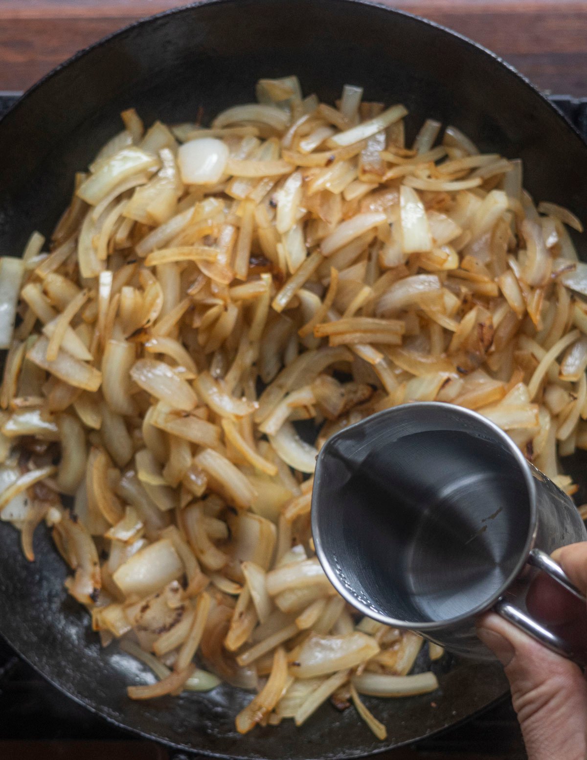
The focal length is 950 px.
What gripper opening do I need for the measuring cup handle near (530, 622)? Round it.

The breadth of the measuring cup handle near (530, 622) is about 3cm.

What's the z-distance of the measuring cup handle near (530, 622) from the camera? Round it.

The image puts the measuring cup handle near (530, 622) at a depth of 30cm.

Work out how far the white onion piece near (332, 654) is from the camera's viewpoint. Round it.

By my estimate, the white onion piece near (332, 654) is 45cm from the camera.

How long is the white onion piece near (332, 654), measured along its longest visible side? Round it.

Judging from the image, the white onion piece near (332, 654) is about 4cm long.

